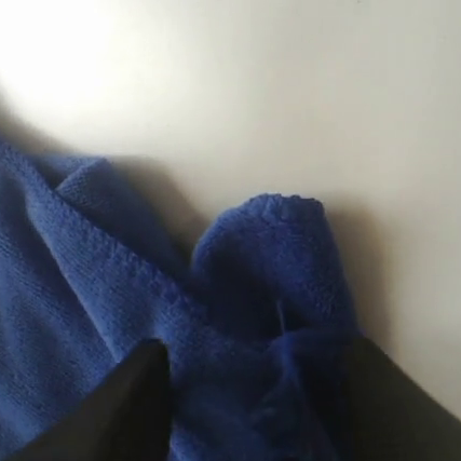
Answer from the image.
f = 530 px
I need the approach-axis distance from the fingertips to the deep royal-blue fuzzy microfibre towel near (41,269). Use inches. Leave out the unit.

1.5

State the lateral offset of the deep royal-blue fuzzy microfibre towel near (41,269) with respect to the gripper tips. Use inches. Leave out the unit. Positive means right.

-2.4

